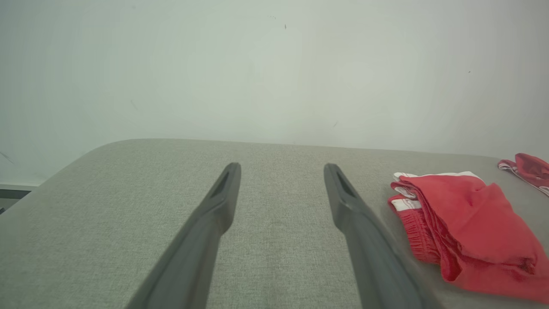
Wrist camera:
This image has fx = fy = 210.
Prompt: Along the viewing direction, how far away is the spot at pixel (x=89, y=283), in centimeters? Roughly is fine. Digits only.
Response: 18

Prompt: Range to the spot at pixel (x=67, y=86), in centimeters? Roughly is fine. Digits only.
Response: 53

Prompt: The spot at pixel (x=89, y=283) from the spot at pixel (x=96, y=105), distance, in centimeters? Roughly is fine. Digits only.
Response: 58

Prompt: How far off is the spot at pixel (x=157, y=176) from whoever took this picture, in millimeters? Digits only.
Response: 318

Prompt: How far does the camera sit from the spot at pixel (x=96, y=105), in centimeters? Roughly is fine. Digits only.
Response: 56

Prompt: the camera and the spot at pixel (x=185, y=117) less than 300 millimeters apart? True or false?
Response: false

